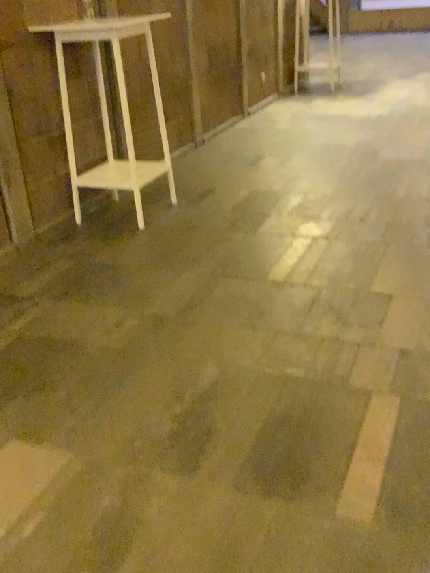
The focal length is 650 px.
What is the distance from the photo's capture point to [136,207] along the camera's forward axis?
3.88m

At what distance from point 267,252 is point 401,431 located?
5.08 ft

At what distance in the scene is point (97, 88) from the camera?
13.8 feet

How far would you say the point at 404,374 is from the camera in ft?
7.79

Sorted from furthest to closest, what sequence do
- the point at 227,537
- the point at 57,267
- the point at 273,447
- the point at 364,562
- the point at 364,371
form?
the point at 57,267, the point at 364,371, the point at 273,447, the point at 227,537, the point at 364,562

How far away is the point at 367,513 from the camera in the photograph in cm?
179

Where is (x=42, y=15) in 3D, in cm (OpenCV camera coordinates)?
(-99, -156, 365)

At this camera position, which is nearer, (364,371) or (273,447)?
(273,447)

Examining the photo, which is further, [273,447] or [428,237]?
[428,237]

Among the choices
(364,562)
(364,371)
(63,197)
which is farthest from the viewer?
(63,197)

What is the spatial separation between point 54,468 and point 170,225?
2173 millimetres

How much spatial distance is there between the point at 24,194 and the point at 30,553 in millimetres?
2342

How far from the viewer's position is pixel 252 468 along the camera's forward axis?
1.99m

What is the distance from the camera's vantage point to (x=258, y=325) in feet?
9.11

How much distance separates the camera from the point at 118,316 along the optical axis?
9.63ft

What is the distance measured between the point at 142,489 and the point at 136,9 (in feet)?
12.4

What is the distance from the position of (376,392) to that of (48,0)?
9.57 ft

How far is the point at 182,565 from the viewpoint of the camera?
168 cm

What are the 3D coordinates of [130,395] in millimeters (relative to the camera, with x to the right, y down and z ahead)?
(-302, 389, 2342)

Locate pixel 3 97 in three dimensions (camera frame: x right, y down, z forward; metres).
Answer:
(-1.13, -1.00, 3.40)

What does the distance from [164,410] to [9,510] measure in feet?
1.93

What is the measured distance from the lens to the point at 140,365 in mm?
2532

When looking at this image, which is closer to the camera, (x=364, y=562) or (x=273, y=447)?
(x=364, y=562)
